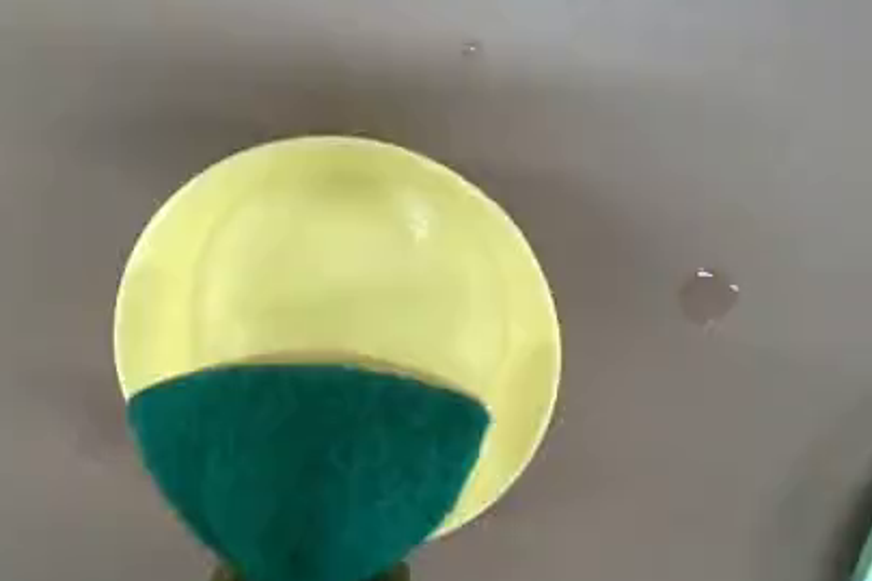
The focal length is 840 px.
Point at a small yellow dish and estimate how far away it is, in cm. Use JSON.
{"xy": [337, 262], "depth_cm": 24.9}
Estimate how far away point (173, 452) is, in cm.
13.4
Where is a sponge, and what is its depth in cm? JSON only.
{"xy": [307, 478], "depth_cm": 12.8}
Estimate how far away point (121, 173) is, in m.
0.255
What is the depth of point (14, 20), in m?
0.241
